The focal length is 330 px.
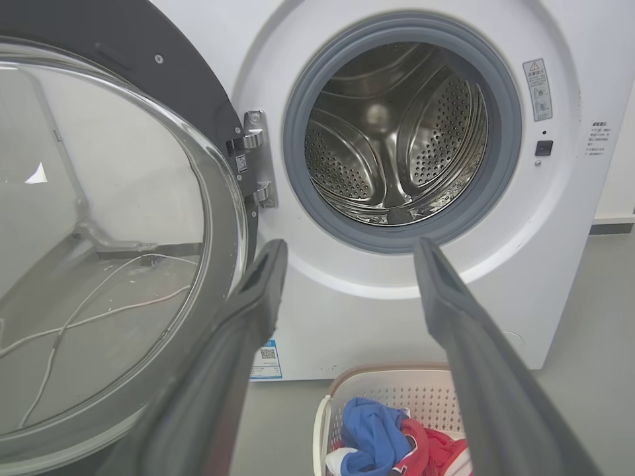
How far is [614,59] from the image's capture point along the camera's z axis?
0.351 meters

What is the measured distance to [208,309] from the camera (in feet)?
1.227

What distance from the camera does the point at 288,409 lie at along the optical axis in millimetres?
658

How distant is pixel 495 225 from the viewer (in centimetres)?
49.5

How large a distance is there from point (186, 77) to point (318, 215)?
25.9cm

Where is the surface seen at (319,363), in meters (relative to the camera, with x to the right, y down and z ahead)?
(0.003, 0.247, 0.648)

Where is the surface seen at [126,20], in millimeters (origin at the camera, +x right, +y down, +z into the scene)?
(-164, -186, 282)

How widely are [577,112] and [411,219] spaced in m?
0.282

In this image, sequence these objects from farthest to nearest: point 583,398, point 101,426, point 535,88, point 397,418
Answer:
point 583,398 → point 397,418 → point 535,88 → point 101,426

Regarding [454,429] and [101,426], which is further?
[454,429]

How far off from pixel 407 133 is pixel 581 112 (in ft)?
1.381

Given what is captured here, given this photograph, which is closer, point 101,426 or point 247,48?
point 101,426

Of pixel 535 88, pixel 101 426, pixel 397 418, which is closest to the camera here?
pixel 101 426

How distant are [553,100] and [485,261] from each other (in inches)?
10.39

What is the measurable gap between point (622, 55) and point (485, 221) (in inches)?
10.95

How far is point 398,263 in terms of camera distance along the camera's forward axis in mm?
543

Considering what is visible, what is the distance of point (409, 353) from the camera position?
2.020ft

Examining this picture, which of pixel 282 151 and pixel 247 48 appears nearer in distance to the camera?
pixel 247 48

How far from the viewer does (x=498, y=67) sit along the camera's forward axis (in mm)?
390

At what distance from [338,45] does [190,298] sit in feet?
1.171

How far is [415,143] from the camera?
0.780 metres

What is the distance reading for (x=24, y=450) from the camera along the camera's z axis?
9.27 inches

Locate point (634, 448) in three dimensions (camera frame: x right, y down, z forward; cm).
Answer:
(55.0, 37.3, 48.6)
